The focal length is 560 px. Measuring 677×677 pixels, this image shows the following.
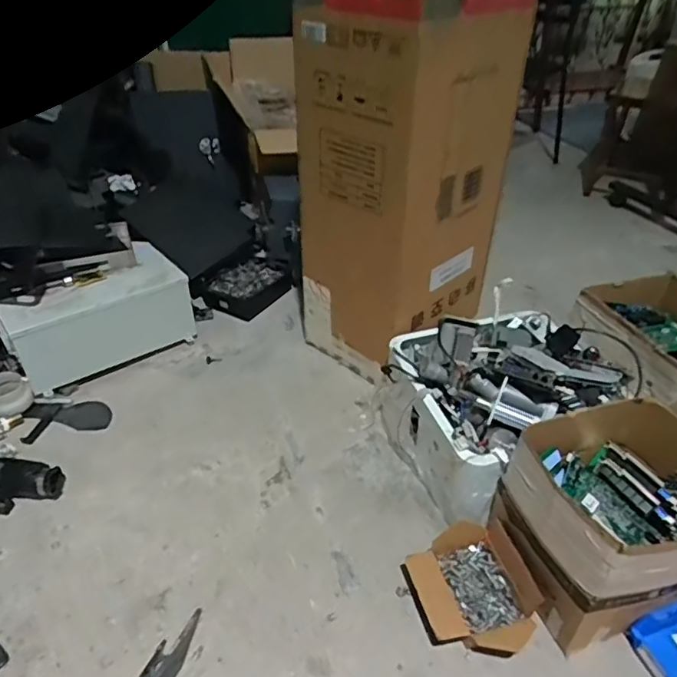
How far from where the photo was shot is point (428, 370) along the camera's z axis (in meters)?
1.12

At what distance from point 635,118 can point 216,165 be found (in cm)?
142.6

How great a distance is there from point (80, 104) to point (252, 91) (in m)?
0.65

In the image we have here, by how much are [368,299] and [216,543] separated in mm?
592

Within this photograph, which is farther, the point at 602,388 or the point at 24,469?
the point at 24,469

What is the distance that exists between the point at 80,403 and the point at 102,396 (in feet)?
0.16

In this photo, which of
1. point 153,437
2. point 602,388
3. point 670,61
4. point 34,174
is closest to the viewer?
point 602,388

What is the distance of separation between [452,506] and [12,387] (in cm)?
102.3

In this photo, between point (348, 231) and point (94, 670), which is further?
point (348, 231)

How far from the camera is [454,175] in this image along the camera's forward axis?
3.617 ft

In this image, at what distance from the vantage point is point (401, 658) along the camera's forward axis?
0.89 m

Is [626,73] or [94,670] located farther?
[626,73]

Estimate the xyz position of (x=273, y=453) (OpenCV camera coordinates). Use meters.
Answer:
(-0.142, 0.252, 1.229)

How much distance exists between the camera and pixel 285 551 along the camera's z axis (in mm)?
1045

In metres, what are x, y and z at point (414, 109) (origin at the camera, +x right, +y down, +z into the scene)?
(0.129, -0.388, 0.961)

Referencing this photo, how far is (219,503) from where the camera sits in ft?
3.71

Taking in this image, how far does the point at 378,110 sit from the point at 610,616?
915mm

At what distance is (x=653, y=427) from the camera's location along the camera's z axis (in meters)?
0.88

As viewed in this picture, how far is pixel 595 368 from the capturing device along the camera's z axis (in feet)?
3.43

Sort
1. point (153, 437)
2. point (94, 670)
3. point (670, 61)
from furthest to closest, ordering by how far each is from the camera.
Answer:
point (670, 61) > point (153, 437) > point (94, 670)

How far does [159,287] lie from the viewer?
139.8 centimetres

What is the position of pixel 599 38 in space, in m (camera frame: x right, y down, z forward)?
(1.115, -1.281, 2.428)

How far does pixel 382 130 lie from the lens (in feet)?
3.35
